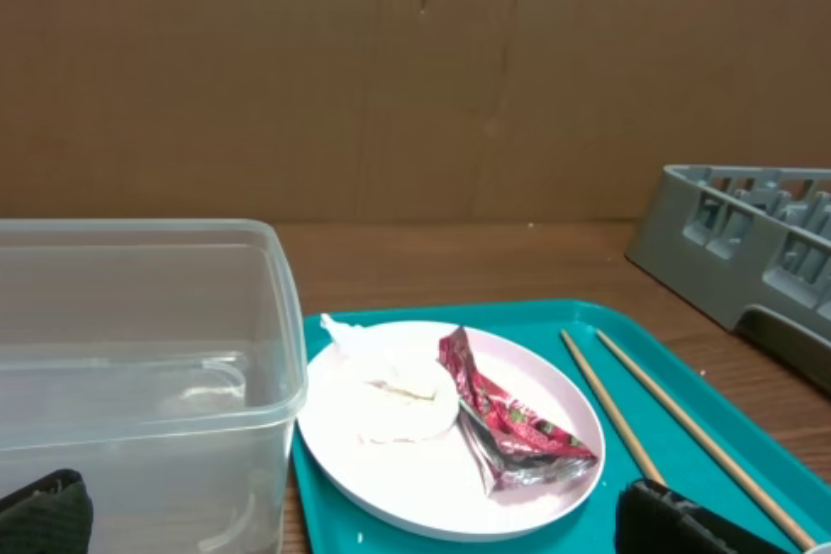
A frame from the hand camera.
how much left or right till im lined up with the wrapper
9.6 cm right.
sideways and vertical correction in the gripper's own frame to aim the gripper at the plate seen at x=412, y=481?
It's 3.2 cm right and 15.0 cm down in the gripper's frame.
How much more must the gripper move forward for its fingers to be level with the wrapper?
Approx. 16.5 cm.
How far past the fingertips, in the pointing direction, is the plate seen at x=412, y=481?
16.1 cm ahead.
